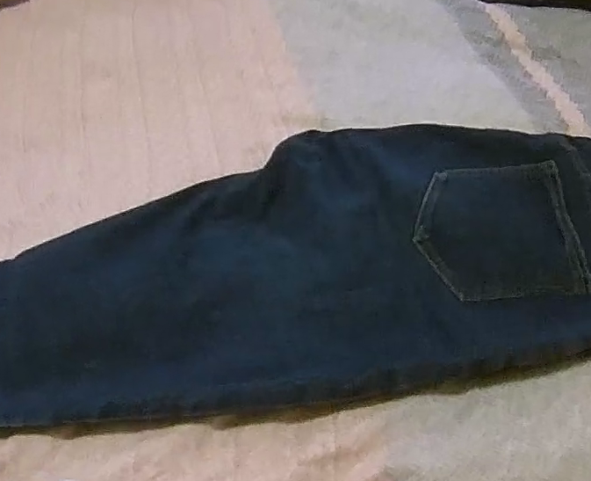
Is it pixel (x=241, y=202) or pixel (x=160, y=31) that's farther from the camera? Tell me briefly.
Answer:
Pixel (x=160, y=31) is deeper.
Give me the range from the camera to pixel (x=270, y=309). Tell me briefly.
Answer:
Its depth is about 49.0 cm.
Check if pixel (x=3, y=18) is closer to camera than pixel (x=97, y=303).
Answer:
no
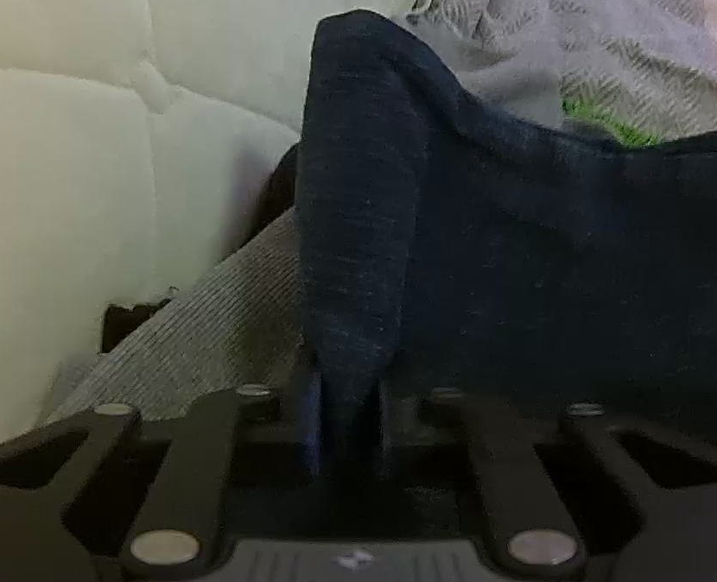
Is it pixel (x=544, y=498) or pixel (x=408, y=9) that's farther from the camera? Tell me briefly.
Answer:
Pixel (x=408, y=9) is deeper.
Give me the range from the camera to pixel (x=134, y=117). Tell me briefly.
Answer:
Its depth is about 19.4 cm.
Check if pixel (x=421, y=468) is closer to camera than pixel (x=126, y=19).
Answer:
yes
